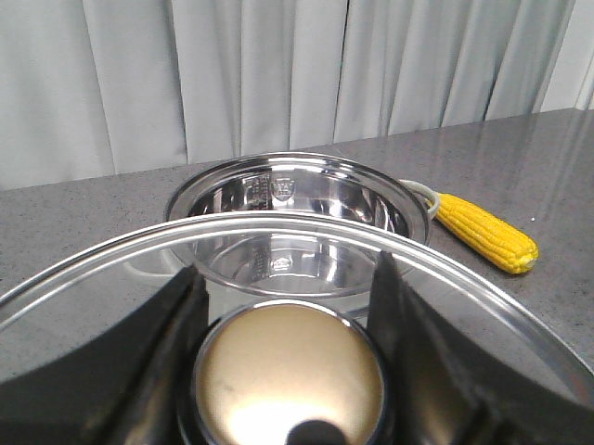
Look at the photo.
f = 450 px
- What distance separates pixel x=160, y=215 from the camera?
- Maybe 640 millimeters.
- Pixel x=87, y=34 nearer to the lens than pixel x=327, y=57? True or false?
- true
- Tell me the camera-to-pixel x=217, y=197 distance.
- It's 453 millimeters away.
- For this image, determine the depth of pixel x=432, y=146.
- 897 millimeters.
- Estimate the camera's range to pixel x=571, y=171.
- Depth: 814 millimeters.
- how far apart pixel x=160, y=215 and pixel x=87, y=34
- I get 261 millimeters.
